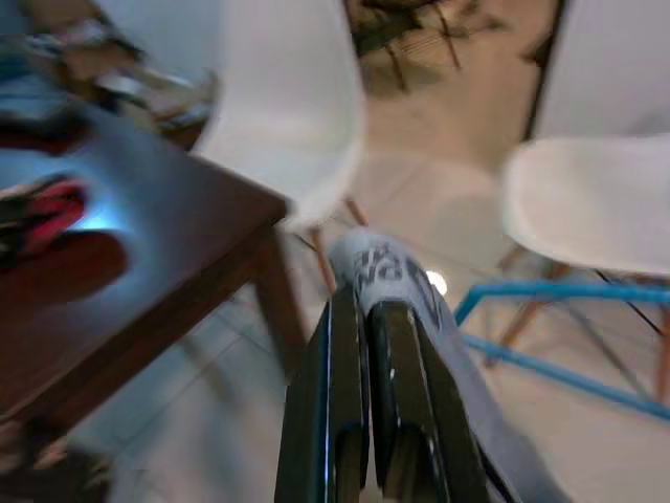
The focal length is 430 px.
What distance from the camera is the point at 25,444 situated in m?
0.278

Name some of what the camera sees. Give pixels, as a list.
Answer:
- printed band [392, 276]

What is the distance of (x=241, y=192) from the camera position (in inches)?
17.14

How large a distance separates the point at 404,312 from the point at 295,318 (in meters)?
0.418

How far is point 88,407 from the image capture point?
1.016 ft

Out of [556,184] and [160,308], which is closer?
[160,308]

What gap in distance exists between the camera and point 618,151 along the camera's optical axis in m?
0.902

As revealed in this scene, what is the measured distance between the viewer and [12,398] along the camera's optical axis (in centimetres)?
29.5

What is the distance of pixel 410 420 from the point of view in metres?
0.066

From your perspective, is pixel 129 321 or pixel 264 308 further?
pixel 264 308

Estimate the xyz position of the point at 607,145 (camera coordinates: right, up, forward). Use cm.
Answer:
(57.1, 22.7, 91.3)

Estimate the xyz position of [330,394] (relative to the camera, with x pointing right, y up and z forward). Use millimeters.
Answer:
(-2, -24, 71)

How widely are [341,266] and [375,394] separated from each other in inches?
1.80

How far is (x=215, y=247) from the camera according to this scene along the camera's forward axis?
1.247 ft

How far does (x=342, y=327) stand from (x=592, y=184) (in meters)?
0.949

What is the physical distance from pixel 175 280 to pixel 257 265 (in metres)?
0.074

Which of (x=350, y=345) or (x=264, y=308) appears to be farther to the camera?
(x=264, y=308)

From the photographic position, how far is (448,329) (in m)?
0.111
